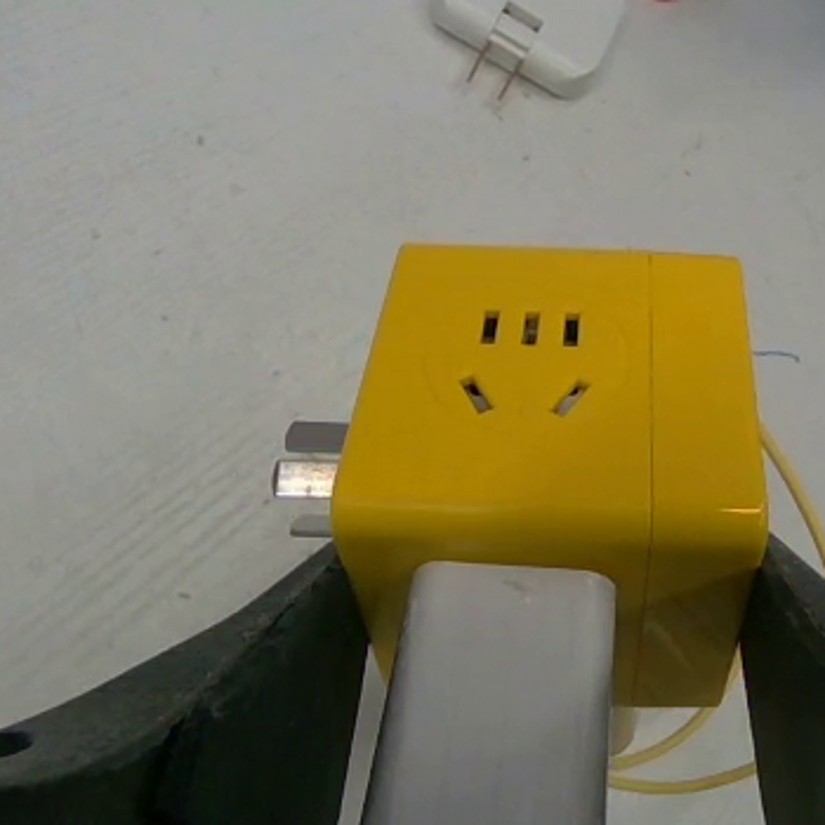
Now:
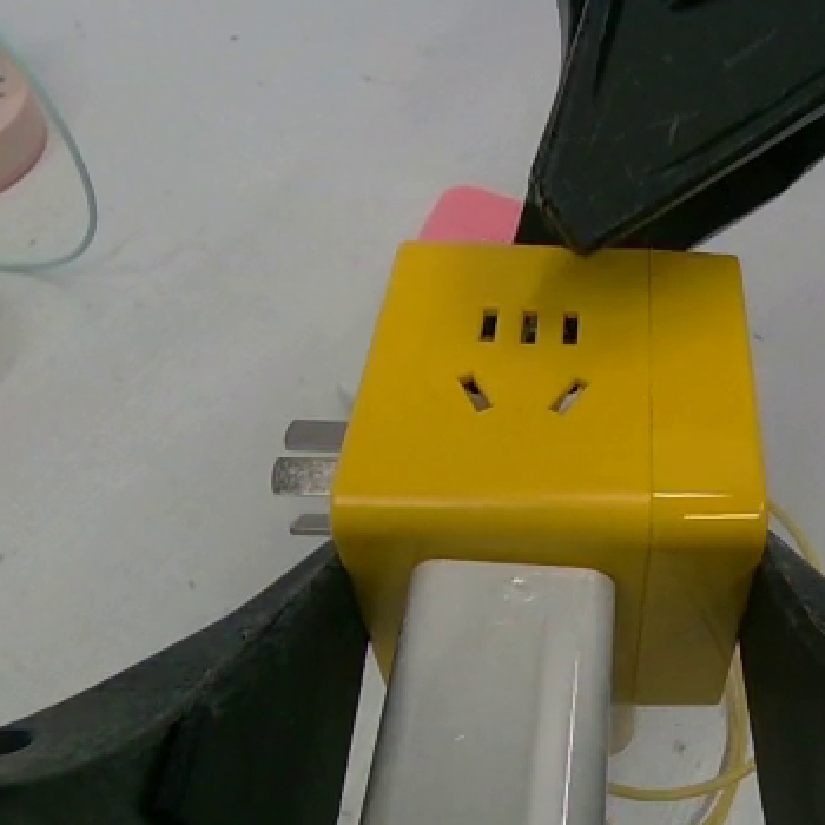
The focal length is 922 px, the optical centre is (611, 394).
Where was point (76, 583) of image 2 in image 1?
[60, 91]
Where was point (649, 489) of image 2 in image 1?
moved
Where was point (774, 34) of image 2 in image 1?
moved
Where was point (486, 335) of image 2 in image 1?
moved
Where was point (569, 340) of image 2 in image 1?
moved
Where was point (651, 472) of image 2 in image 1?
moved
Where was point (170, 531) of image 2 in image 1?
[190, 79]
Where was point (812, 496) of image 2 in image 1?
out of view
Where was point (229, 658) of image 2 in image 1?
on the gripper
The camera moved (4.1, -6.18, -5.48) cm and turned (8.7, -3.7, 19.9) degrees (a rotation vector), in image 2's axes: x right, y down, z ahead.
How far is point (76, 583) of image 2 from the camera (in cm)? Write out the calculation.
In image 1: (60, 91)
Lens distortion: small
With the camera's turn undone = (60, 91) rotated by (-8.7, 3.7, -19.9) degrees = (106, 426)
Shift in y = 426 - 583 = -157 px
Pixels from centre = 426 - 394 = 32 px
Depth = (focal length * move down - pixels from centre * move ahead) / shift = (922 * (-6.18) - 32 * (-5.48)) / (-157) = (-5697.96 - (-175.36)) / (-157) = -5522.6 / (-157) = 35.2 cm
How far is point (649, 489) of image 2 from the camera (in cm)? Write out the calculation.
In image 1: it moved, so can't triangulate
Estimated depth ≈ 12.2 cm
